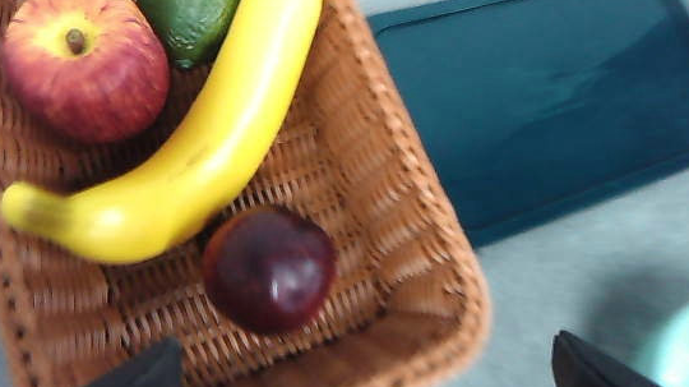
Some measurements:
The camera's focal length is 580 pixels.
1. If the image is cropped to the columns between its right edge and the plum's center, is the red apple's center inside the crop?
No
2. Which side of the red apple, right or left from the camera's view, can a gripper come in from sideways with no risk of bumping the plum?
Left
3. Where would the yellow banana land, bottom or top, once the image is given a quarter-turn counterclockwise?
Bottom
4. Which of the plum or the yellow banana leaves more empty space between itself and the top of the image?
The plum
